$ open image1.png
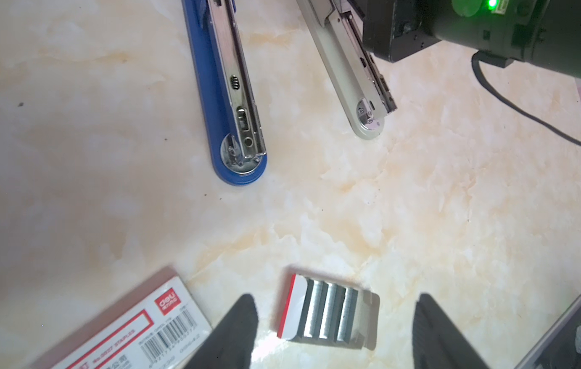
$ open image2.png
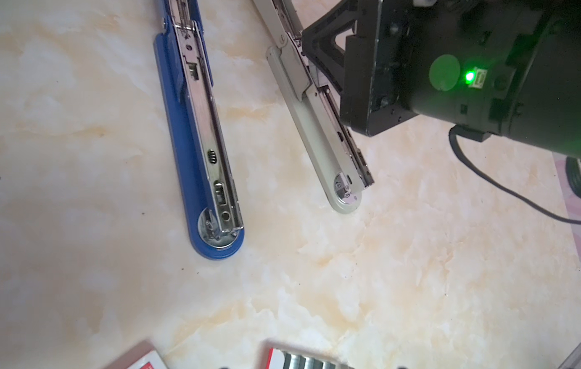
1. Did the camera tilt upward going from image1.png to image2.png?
yes
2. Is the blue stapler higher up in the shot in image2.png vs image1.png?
no
